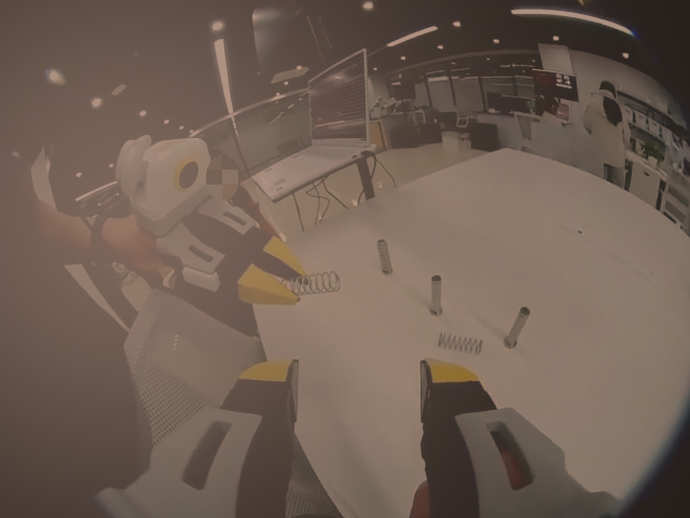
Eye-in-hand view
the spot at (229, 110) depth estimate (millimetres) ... 4213
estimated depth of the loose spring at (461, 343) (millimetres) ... 228
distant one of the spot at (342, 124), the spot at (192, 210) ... spot at (342, 124)
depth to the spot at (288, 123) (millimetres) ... 4957
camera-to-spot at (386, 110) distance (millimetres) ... 4560
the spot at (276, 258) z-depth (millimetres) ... 180
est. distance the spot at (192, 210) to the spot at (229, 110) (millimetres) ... 6376
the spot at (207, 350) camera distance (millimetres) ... 219
